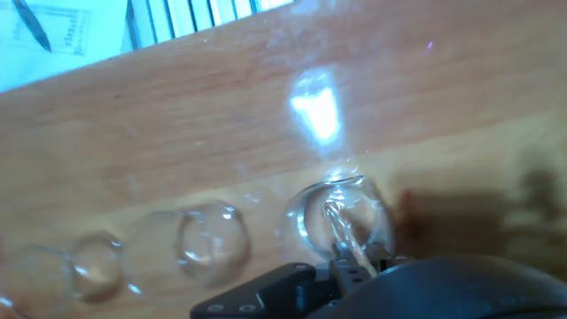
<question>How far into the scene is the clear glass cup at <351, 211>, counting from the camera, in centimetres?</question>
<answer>39.5 centimeters.</answer>
